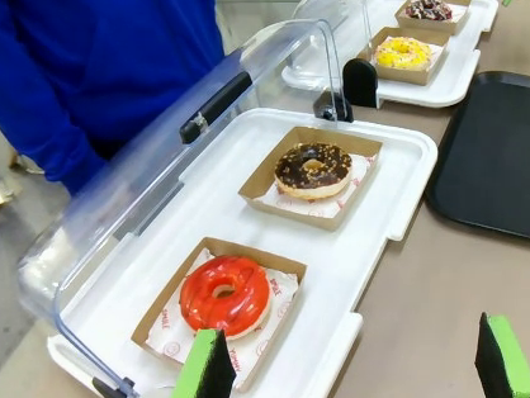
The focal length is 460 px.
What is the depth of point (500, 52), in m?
0.773
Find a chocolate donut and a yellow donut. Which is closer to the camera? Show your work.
Chocolate donut: at (311, 171), depth ≈ 55.8 cm
Yellow donut: at (401, 53), depth ≈ 73.5 cm
Depths: 55.8 < 73.5
Closer: chocolate donut
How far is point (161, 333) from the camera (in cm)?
43.7
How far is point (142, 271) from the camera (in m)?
0.510
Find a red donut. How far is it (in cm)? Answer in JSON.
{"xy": [226, 294], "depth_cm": 44.1}
